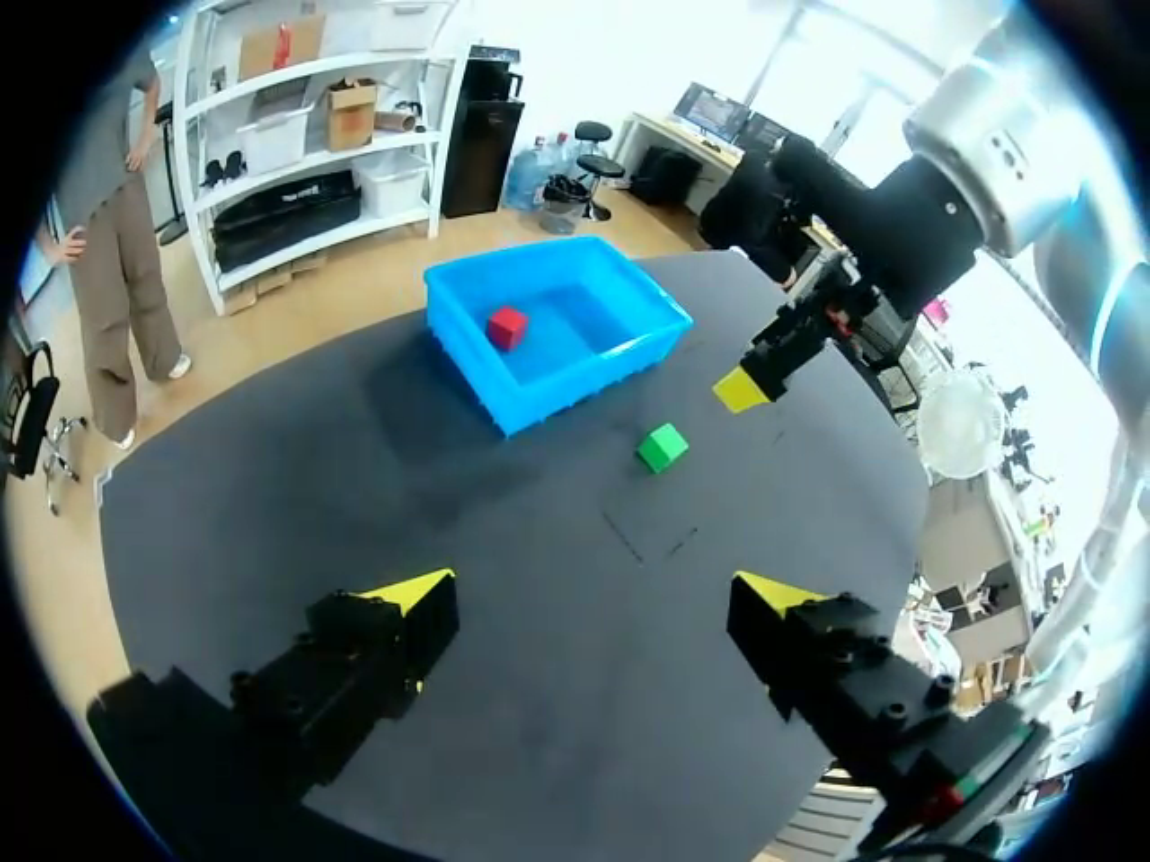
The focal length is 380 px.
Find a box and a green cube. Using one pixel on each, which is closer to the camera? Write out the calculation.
Box: at (557, 333), depth ≈ 39.9 cm
Green cube: at (662, 448), depth ≈ 33.1 cm
Comparison: 33.1 < 39.9
Closer to the camera: green cube
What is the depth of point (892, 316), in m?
1.347
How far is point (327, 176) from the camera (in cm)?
107.3
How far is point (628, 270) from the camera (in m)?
0.402
